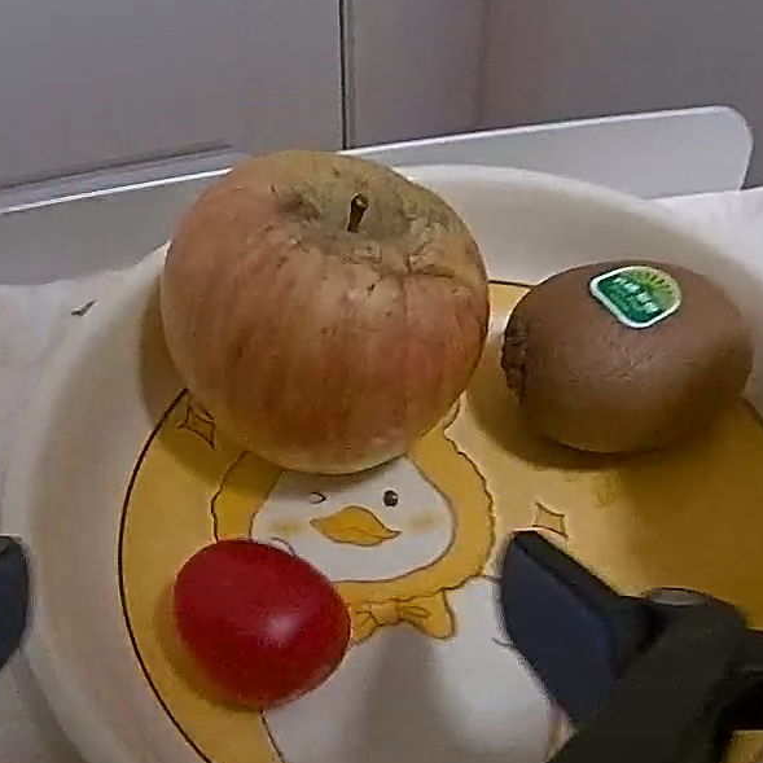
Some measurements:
nearer the camera? the small red fruit @ (263, 622) or the kiwi @ (631, 360) Answer: the small red fruit
How wide does the small red fruit @ (263, 622) measure, in mm? Answer: That'd be about 29mm.
To pick up the kiwi @ (631, 360), how wide is it across, in mm? Answer: 45mm
Depth estimate for the apple @ (325, 316), please. Use mm. Answer: About 180mm from the camera.
At what distance from the camera does the white oval dish @ (694, 248) appear, in mm? Answer: Roughly 238mm from the viewpoint.
